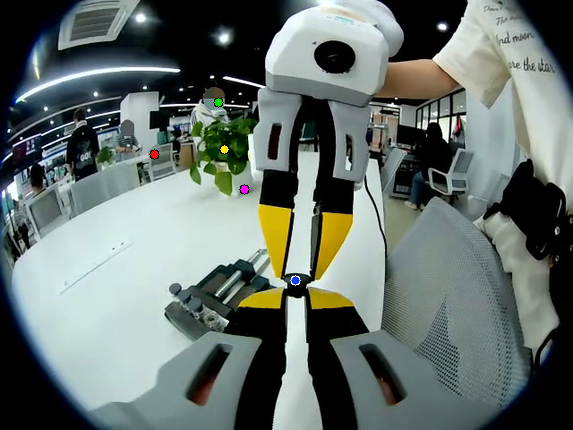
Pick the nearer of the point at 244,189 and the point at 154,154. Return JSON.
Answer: {"estimate": "point at 244,189"}
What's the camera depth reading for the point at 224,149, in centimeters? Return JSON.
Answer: {"estimate_cm": 58.6}
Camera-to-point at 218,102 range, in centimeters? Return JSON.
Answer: {"estimate_cm": 150.0}
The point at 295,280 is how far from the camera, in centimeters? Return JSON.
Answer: {"estimate_cm": 11.5}
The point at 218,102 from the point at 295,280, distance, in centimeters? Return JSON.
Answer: {"estimate_cm": 185.6}
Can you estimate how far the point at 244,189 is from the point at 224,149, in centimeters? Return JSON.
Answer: {"estimate_cm": 16.8}
